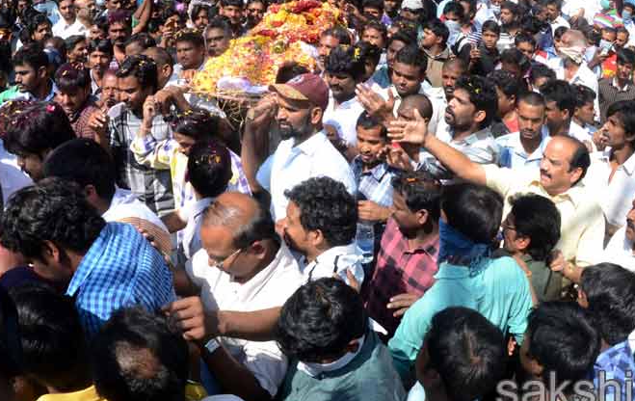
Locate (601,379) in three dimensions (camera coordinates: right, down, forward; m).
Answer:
(1.03, 0.65, 3.00)

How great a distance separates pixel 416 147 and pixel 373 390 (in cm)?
157

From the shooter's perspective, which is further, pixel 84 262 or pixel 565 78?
pixel 565 78

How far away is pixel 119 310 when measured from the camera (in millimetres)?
2443

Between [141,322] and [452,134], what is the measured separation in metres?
2.92

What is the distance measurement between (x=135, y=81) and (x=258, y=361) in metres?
2.64

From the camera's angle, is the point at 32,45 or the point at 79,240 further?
the point at 32,45

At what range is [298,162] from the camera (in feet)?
14.0

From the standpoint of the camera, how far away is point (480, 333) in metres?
2.61

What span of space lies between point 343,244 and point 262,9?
21.3 ft

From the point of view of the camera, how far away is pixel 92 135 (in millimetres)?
5030

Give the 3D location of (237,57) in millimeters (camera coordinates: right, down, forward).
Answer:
(-571, -1025, 6002)

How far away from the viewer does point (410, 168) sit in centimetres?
412

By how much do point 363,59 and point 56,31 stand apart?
621cm

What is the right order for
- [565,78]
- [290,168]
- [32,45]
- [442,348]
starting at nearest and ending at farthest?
1. [442,348]
2. [290,168]
3. [32,45]
4. [565,78]

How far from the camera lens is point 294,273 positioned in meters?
3.25

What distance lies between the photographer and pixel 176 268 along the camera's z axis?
3.52 metres

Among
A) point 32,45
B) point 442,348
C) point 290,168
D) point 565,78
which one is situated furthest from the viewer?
point 565,78

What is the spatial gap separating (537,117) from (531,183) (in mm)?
819

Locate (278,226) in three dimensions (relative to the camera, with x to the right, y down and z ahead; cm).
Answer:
(-16, 11, 348)

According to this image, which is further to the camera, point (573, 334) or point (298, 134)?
point (298, 134)

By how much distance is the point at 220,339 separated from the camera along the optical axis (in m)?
3.01

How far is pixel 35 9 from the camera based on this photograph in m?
12.8
